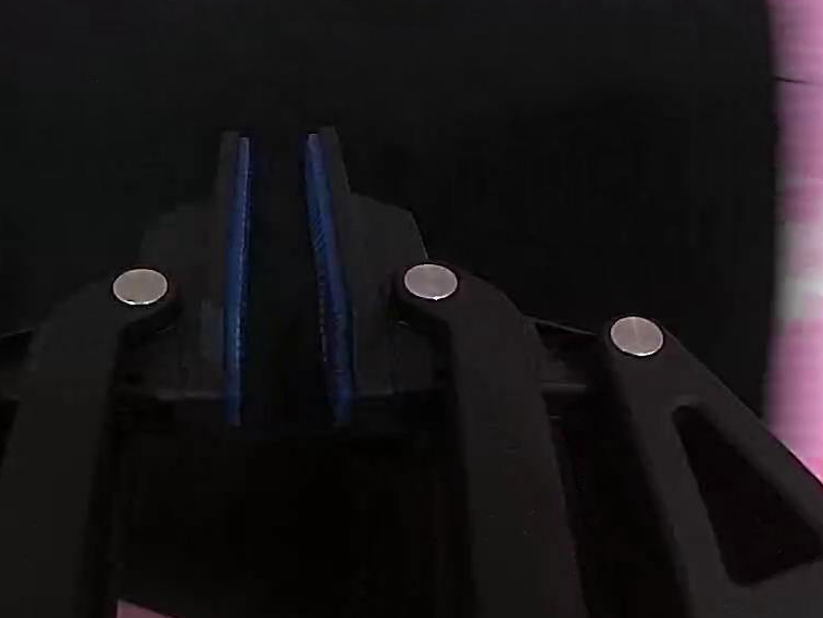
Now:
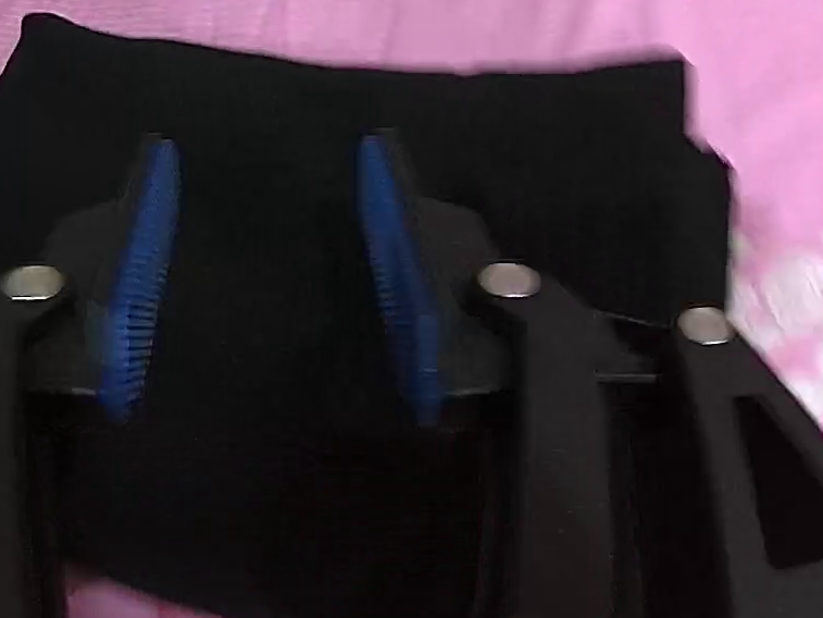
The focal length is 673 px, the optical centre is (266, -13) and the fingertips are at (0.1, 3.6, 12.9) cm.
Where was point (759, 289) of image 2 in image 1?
[807, 230]
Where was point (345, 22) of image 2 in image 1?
out of view
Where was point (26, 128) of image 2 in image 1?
[6, 55]
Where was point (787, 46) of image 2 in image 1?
out of view
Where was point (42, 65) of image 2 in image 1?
out of view
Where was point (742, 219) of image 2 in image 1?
[788, 150]
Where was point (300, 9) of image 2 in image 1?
out of view
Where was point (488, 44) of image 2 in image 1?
out of view
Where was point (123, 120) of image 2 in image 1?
[111, 42]
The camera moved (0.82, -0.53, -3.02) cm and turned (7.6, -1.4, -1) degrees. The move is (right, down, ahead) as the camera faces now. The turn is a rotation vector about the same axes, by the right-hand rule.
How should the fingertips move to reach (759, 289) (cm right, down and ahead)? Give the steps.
Same point in image 1: (807, 230)
Lens distortion: too large to triangulate
Depth by eye ≈ 15.0 cm
Right of the camera ≈ 15.2 cm
Down from the camera ≈ 9.3 cm
From the fingertips = (right, down, depth) - fingertips = (15.2, 9.3, 15.0) - (0.1, 3.6, 12.9) = (15.1, 5.7, 2.1) cm
Between the fingers? no
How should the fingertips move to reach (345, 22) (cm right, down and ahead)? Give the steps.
Same point in image 1: out of view, so can't triangulate
Depth by eye ≈ 31.8 cm
Right of the camera = (x - centre x) · depth / focal length = (345 - 266) · 31.8 / 673 = 3.7 cm
Down from the camera = (y - centre y) · depth / focal length = (22 - (-13)) · 31.8 / 673 = 1.7 cm
From the fingertips = (right, down, depth) - fingertips = (3.7, 1.7, 31.8) - (0.1, 3.6, 12.9) = (3.6, -1.9, 18.9) cm
Between the fingers? no
